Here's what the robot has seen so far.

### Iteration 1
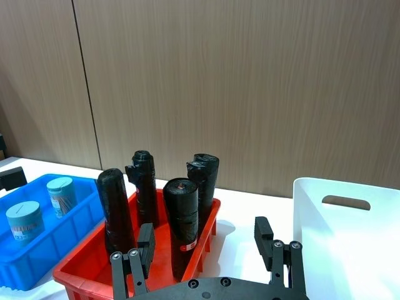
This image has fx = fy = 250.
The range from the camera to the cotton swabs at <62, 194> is 20 in.
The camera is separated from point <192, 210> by 13 in.
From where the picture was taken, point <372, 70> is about 18 in away.

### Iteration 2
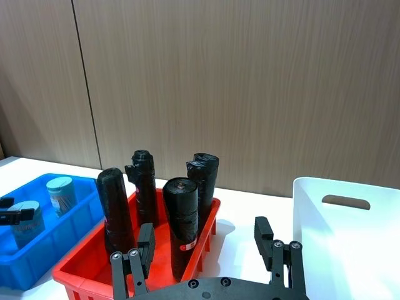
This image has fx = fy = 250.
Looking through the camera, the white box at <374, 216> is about 17 in away.
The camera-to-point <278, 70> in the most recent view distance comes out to 20 in.
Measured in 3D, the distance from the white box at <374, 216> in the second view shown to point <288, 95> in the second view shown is 11 in.
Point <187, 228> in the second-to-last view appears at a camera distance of 13 in.
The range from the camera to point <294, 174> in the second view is 23 in.
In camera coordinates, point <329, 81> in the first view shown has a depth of 19 in.
